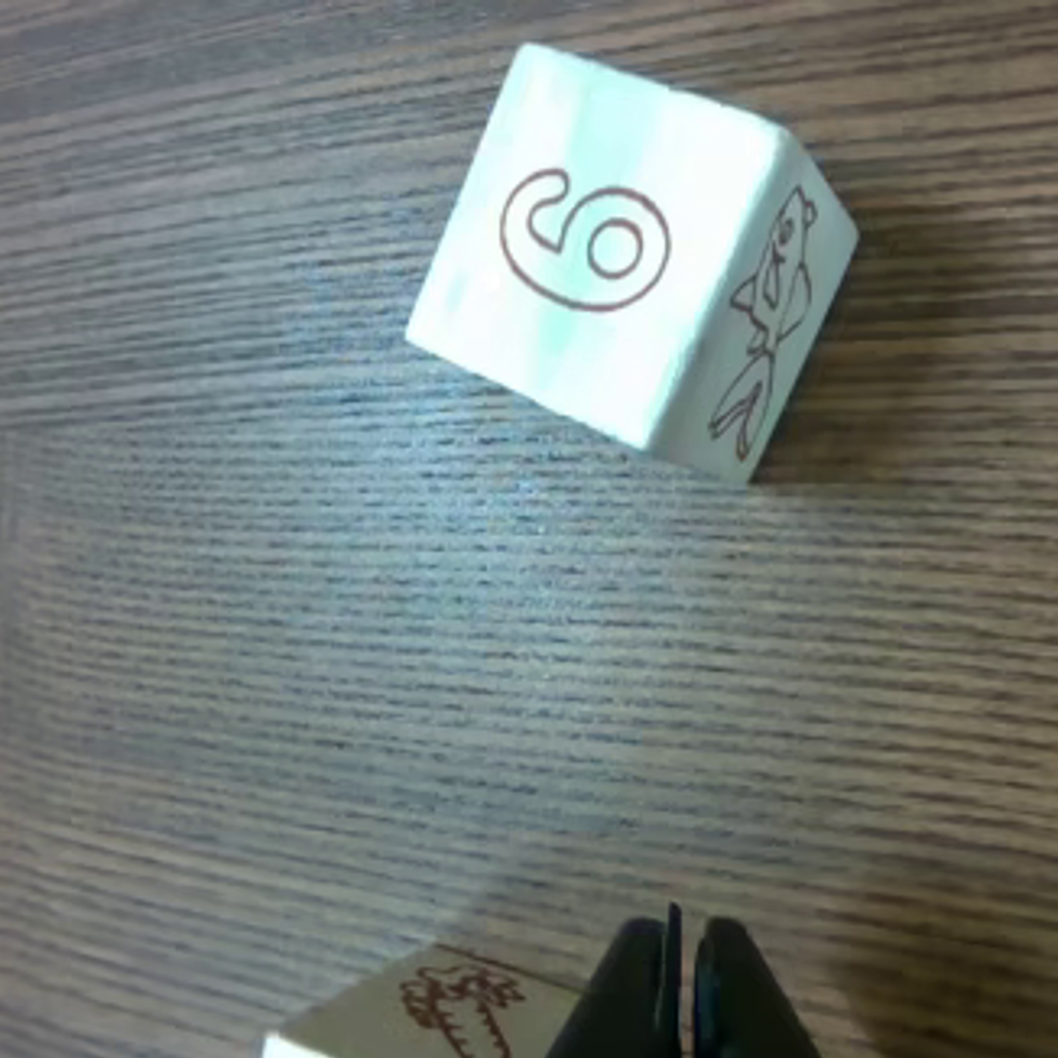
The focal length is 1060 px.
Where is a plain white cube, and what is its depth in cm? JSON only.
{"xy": [647, 241], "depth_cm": 9.2}
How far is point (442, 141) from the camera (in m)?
0.137
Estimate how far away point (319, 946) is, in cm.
14.2
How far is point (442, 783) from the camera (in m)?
0.135
